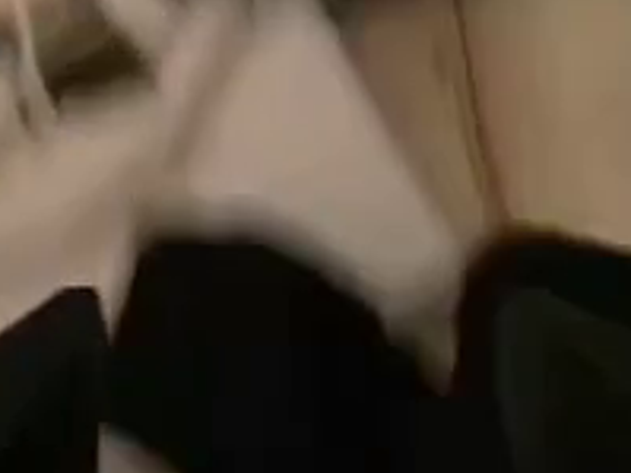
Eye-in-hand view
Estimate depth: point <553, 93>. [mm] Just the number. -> 522
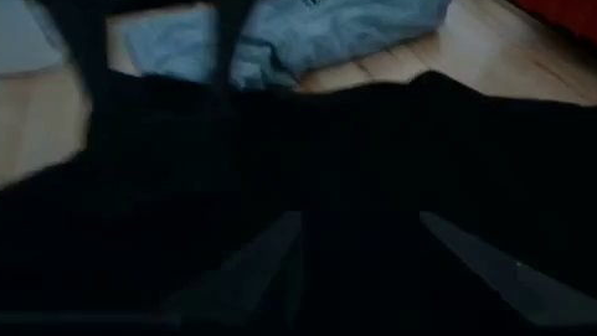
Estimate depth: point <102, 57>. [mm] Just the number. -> 181
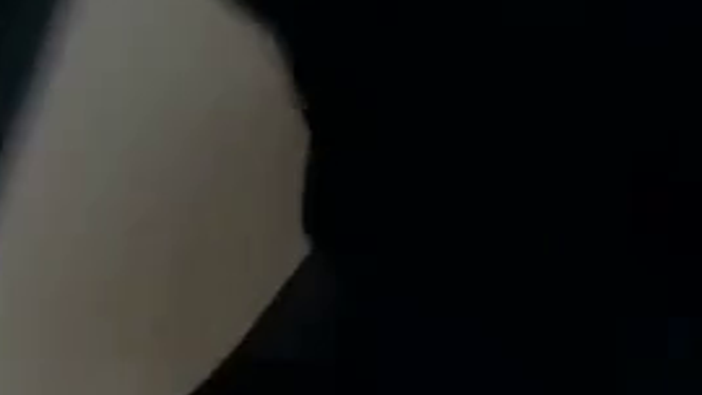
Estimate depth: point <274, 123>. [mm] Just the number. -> 156
